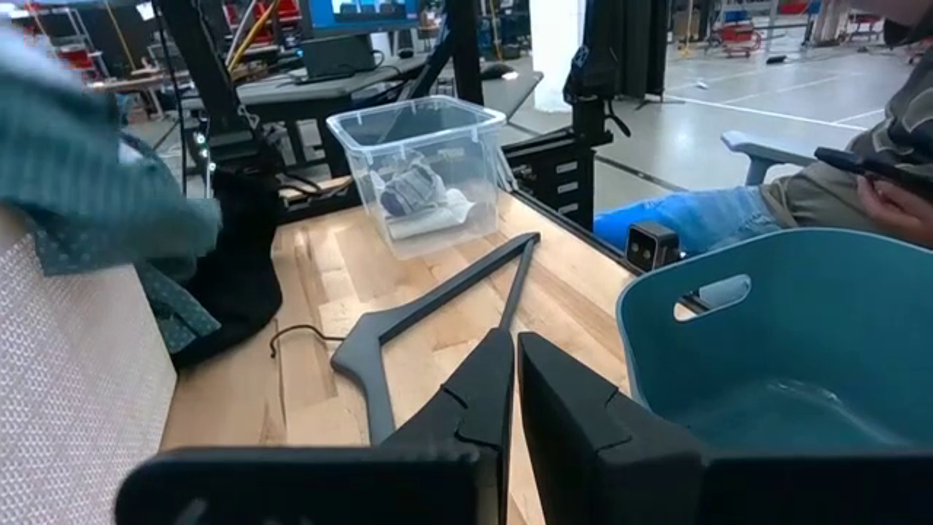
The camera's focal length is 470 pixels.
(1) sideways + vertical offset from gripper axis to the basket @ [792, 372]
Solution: Right: 9.1 inches / down: 5.5 inches.
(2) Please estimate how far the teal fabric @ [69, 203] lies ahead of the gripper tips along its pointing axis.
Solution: 5.6 inches.
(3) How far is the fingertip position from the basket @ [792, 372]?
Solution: 13.5 inches.
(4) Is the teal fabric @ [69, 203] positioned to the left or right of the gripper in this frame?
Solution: Left.
